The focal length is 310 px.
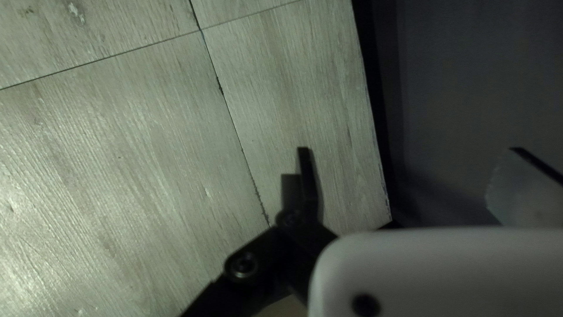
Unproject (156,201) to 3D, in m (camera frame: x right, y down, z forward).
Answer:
(-0.128, 0.047, 0.336)

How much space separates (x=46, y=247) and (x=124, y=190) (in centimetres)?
9.4

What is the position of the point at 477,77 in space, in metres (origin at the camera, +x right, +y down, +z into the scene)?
(0.195, -0.077, 0.310)

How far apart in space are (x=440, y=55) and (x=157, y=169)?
32.2cm

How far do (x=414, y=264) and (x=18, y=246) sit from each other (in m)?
0.37

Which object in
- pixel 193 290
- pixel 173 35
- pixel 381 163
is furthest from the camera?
pixel 381 163

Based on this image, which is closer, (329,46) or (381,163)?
(329,46)

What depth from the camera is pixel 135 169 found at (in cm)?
32.0

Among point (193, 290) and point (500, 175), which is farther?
point (193, 290)

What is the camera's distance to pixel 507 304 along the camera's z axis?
0.07 meters

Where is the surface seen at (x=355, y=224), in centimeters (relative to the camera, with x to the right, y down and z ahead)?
(10.4, 9.1, 42.6)

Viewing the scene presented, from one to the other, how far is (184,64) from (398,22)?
0.24 m

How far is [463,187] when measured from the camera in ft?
1.22

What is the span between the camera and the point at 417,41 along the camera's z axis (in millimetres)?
360

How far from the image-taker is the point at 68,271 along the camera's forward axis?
0.33 metres

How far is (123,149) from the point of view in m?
0.31

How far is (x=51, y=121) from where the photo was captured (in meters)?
0.28

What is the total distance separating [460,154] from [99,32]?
38.5cm

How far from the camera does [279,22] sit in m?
0.32

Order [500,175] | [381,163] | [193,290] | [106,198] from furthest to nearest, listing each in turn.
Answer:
[381,163]
[193,290]
[106,198]
[500,175]

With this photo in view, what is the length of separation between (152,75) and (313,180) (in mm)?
237

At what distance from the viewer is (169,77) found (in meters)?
0.30
